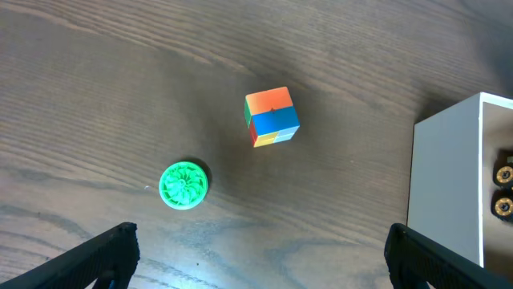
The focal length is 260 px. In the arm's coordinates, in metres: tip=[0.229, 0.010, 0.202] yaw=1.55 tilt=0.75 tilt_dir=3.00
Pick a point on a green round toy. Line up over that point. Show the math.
Green round toy: pixel (184, 183)
Spot straight below the gripper: (235, 227)
Offset right in the image ≈ -0.057 m
Offset up in the image ≈ 0.045 m
Image right, in the arm's axes = (cos(yaw), sin(yaw)) = (cos(1.55), sin(1.55)) = (0.021, 1.000)
Image up, in the arm's axes = (-sin(yaw), cos(yaw)) = (-1.000, 0.021)
Move = offset right × image right + offset up × image up = -0.057 × (0.021, 1.000) + 0.045 × (-1.000, 0.021) = (-0.046, -0.056) m
Target = tip + move = (0.229, 0.010) + (-0.046, -0.056) = (0.183, -0.046) m
Distance to move = √((-0.046)² + (-0.056)²) = 0.072 m
Lined up already (within 0.02 m)? 0.072 ≥ 0.02, so no
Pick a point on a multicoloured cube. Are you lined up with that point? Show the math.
Multicoloured cube: pixel (269, 111)
Spot straight below the gripper: (235, 227)
Offset right in the image ≈ 0.030 m
Offset up in the image ≈ 0.123 m
Image right, in the arm's axes = (cos(yaw), sin(yaw)) = (cos(1.55), sin(1.55)) = (0.021, 1.000)
Image up, in the arm's axes = (-sin(yaw), cos(yaw)) = (-1.000, 0.021)
Move = offset right × image right + offset up × image up = 0.030 × (0.021, 1.000) + 0.123 × (-1.000, 0.021) = (-0.122, 0.033) m
Target = tip + move = (0.229, 0.010) + (-0.122, 0.033) = (0.107, 0.043) m
Distance to move = √((-0.122)² + 0.033²) = 0.126 m
Lined up (within 0.02 m)? 0.126 ≥ 0.02, so no
